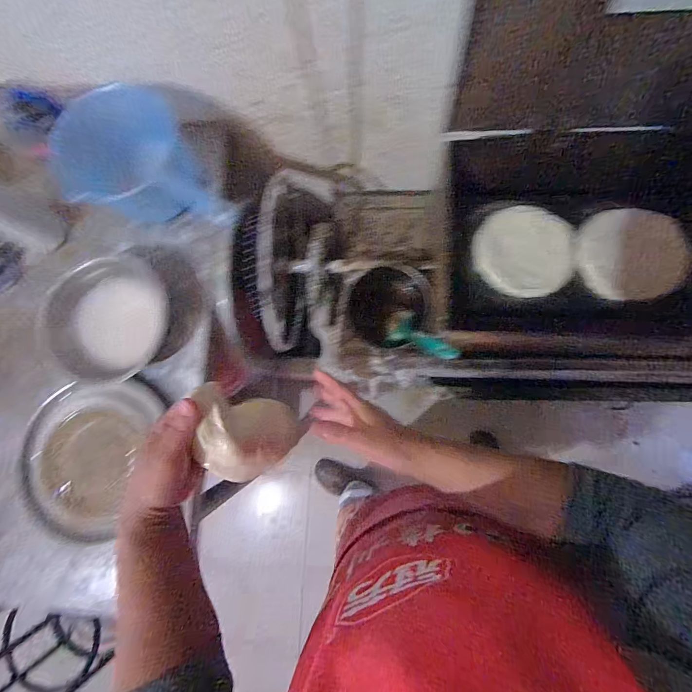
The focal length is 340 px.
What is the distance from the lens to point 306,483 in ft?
4.163

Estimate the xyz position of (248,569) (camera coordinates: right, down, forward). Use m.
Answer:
(-0.337, 0.773, 1.176)

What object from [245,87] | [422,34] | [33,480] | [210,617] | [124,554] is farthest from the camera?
[245,87]

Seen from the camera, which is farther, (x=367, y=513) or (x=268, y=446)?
(x=367, y=513)

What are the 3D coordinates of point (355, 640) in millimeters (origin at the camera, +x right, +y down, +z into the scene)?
(7, 211, 244)

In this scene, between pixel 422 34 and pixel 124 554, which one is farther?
pixel 422 34

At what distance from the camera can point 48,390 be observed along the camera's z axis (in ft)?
1.757

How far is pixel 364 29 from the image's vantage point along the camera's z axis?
0.452 metres

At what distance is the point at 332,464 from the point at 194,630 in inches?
38.51

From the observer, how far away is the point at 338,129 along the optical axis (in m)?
0.614

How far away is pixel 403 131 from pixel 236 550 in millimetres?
1325

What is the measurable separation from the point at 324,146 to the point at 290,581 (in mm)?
1314

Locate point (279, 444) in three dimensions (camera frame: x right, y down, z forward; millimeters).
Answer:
(-76, 112, 387)

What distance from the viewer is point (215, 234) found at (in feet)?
1.992

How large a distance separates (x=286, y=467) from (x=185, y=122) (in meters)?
1.094

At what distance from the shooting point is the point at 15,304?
591 mm

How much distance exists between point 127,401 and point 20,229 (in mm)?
386

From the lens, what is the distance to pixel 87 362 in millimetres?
541

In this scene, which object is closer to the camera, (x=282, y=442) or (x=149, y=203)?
(x=282, y=442)

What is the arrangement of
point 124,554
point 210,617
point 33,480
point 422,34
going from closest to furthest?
point 124,554 → point 210,617 → point 422,34 → point 33,480

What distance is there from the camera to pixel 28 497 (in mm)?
517

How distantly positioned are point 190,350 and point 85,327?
0.166 m

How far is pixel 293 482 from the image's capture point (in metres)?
1.265
